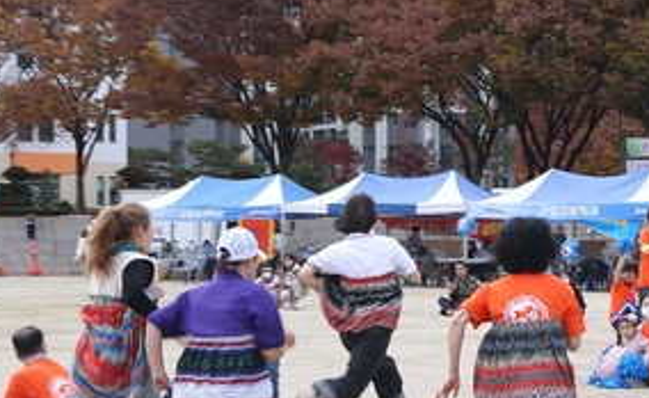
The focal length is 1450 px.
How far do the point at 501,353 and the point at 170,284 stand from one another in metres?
34.1

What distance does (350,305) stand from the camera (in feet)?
27.1

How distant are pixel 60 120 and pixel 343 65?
43.3 ft

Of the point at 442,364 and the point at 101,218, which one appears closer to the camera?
the point at 101,218

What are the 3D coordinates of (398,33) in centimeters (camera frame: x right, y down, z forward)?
(206, -462, 4089)

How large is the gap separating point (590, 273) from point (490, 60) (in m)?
7.60

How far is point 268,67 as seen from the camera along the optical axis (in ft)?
144

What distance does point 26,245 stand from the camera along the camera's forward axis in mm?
50022

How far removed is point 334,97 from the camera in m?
44.1

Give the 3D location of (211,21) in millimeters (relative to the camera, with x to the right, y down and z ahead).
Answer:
(-3494, -5464, 44869)

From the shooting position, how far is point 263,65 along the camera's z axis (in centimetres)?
4390

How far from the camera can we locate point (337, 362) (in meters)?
15.3

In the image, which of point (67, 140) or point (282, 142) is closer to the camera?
point (282, 142)

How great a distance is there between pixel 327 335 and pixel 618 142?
41.6 metres

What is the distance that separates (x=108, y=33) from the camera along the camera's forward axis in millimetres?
50775

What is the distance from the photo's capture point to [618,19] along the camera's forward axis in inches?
1555

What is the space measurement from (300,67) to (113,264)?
120 ft

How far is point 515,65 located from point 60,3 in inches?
725

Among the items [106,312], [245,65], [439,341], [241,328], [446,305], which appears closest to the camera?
[241,328]

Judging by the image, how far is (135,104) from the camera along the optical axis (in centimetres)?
4702

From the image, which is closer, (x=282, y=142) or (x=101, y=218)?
(x=101, y=218)

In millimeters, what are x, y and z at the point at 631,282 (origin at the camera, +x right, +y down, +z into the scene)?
(3167, 863, 15211)

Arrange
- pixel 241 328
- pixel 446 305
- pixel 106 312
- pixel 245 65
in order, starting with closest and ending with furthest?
pixel 241 328 → pixel 106 312 → pixel 446 305 → pixel 245 65
